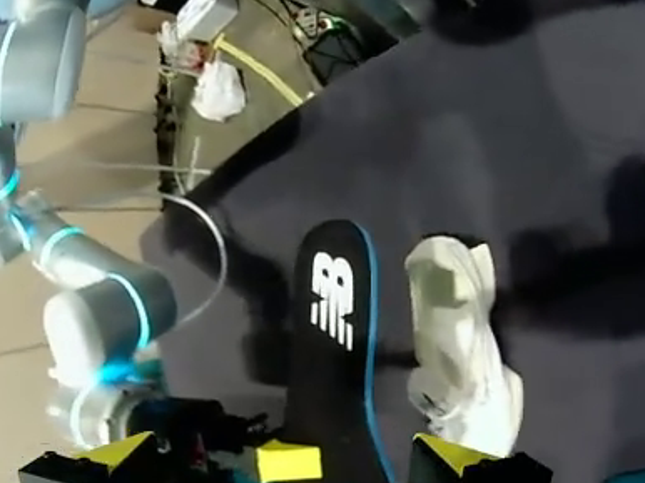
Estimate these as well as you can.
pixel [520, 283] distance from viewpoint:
37.6 centimeters
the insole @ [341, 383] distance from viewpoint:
19.3 centimeters
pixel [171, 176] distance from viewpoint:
236.6 centimeters
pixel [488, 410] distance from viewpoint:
32.6 centimeters
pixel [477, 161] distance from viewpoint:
41.3 centimeters
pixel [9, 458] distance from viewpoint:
111.2 centimeters
